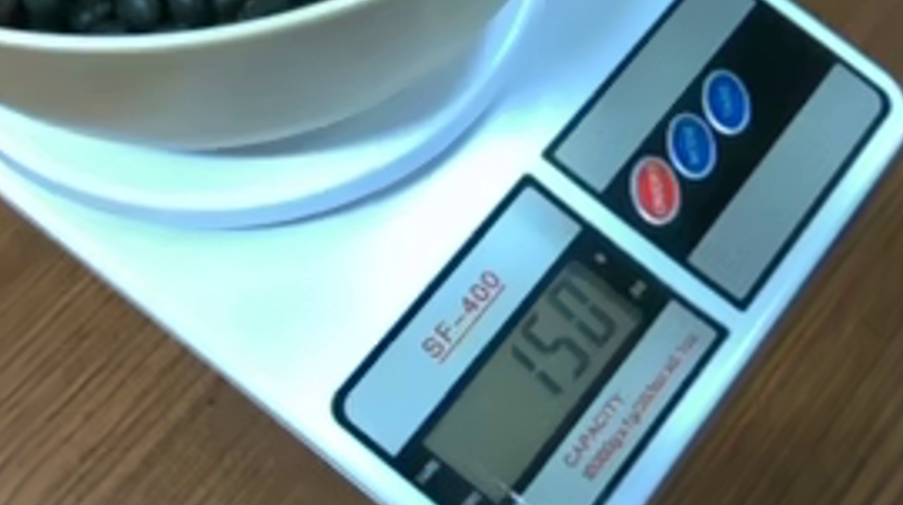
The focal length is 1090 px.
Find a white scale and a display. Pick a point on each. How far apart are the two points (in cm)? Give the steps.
White scale: pixel (489, 272), depth: about 23.0 cm
Display: pixel (526, 389), depth: about 22.5 cm
Offset in the image plane: about 2.5 cm
Depth offset = 23.0 - 22.5 = 0.5 cm
Distance = sqrt(offset in the image plane^2 + depth offset^2) = sqrt(2.5^2 + 0.5^2) = 2.5 cm
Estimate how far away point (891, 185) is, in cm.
26.6
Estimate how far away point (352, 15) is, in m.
0.159
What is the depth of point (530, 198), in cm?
23.6
